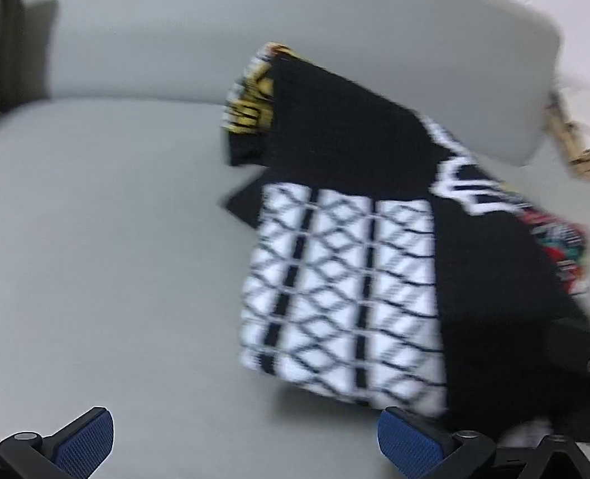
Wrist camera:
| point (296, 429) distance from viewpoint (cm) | 28.0 |
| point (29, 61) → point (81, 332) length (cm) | 54.7 |
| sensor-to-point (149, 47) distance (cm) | 57.1 |
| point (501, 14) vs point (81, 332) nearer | point (81, 332) |
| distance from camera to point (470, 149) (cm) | 58.1 |
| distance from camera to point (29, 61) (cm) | 58.0 |
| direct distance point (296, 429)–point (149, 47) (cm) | 56.3 |
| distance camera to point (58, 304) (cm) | 33.2 |
